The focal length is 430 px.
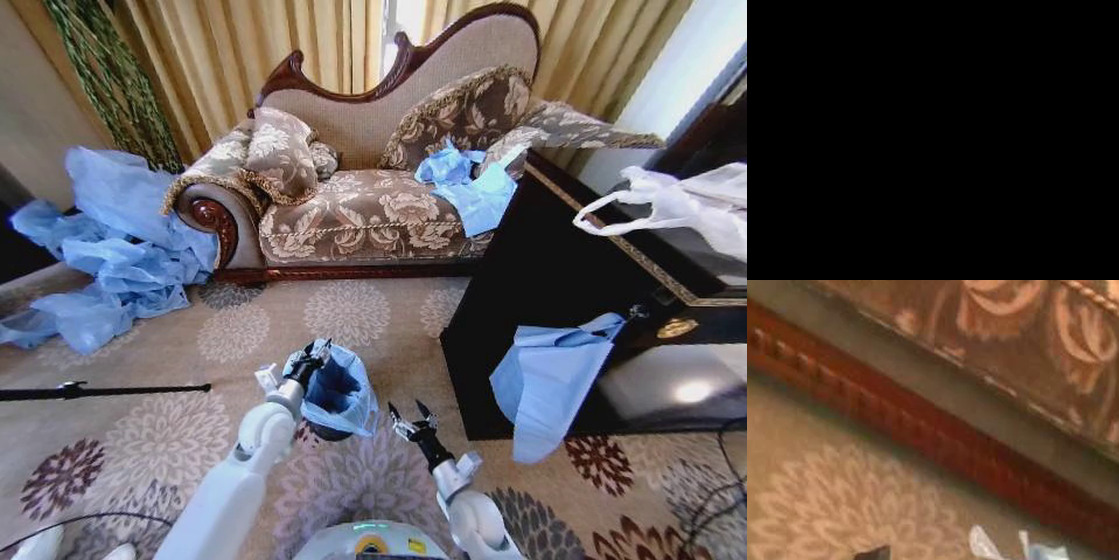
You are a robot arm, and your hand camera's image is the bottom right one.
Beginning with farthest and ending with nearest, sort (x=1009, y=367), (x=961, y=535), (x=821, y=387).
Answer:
(x=961, y=535), (x=821, y=387), (x=1009, y=367)

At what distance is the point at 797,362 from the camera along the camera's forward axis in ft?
2.533

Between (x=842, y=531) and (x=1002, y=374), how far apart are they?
341 mm

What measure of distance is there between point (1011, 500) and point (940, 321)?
1.195 ft

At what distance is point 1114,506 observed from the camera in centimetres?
93.8

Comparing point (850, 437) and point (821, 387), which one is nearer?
point (821, 387)

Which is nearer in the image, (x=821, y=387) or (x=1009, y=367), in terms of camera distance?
(x=1009, y=367)

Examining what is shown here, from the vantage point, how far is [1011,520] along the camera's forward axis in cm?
102.4

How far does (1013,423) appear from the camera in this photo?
0.843 metres

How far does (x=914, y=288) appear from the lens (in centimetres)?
65.7

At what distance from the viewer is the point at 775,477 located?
750mm

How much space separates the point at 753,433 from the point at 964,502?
0.459 m

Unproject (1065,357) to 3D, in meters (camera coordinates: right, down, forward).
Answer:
(0.221, -0.078, 0.712)

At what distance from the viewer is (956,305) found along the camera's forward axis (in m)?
0.672

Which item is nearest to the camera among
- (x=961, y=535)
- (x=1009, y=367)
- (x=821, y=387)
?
(x=1009, y=367)

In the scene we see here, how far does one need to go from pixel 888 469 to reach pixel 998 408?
0.258 metres

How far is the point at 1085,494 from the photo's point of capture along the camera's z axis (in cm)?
92.1

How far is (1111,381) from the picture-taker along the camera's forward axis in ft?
2.402

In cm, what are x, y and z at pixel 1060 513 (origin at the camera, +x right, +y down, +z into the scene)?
(27.5, 15.0, 91.9)

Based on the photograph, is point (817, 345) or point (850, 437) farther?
point (850, 437)

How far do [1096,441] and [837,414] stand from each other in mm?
539

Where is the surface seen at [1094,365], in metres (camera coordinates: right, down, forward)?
(0.274, -0.070, 0.722)

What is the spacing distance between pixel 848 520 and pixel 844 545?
48 mm
